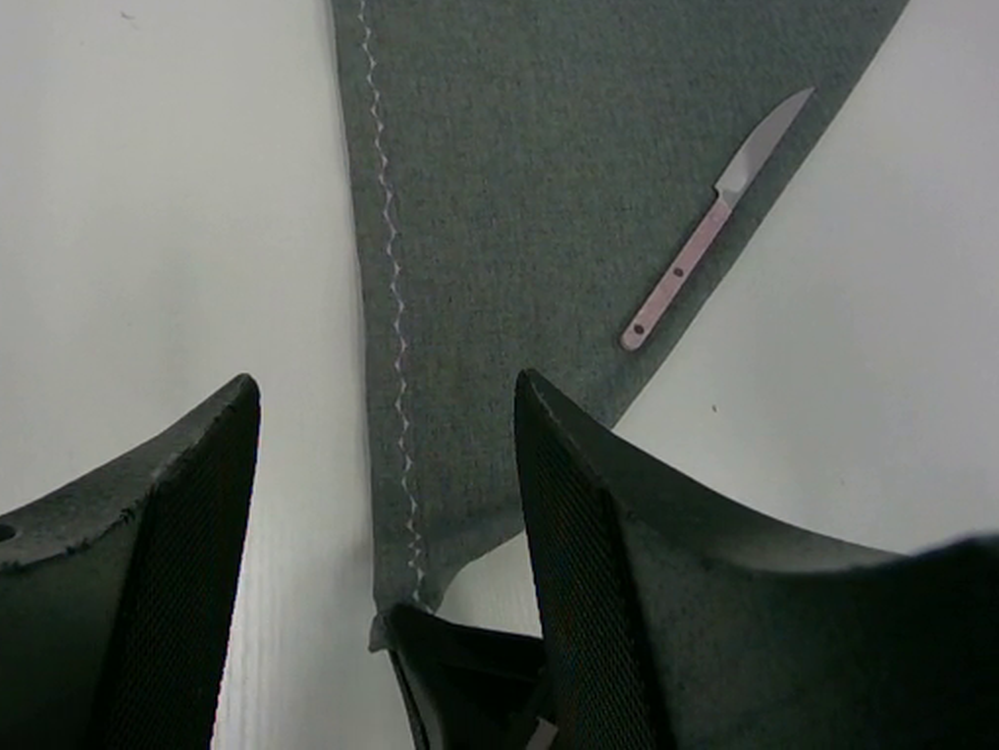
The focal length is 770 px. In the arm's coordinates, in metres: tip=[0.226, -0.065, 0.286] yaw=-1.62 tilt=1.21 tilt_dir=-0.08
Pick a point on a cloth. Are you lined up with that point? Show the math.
Cloth: at (556, 83)
Where the gripper would land, going straight down: (340, 487)
Offset right in the picture ≈ 0.136 m
Offset up in the picture ≈ 0.256 m
Picture right, in the arm's axes = (cos(yaw), sin(yaw)) = (cos(-1.62), sin(-1.62)) = (-0.049, -0.999)
Picture up, in the arm's axes = (-sin(yaw), cos(yaw)) = (0.999, -0.049)
Move = offset right × picture right + offset up × picture up = 0.136 × (-0.049, -0.999) + 0.256 × (0.999, -0.049) = (0.249, -0.148) m
Goal = tip + move = (0.226, -0.065) + (0.249, -0.148) = (0.475, -0.213) m
Length of the move = √(0.249² + (-0.148)²) = 0.290 m
Lined up (within 0.02 m)? 0.290 ≥ 0.02, so no
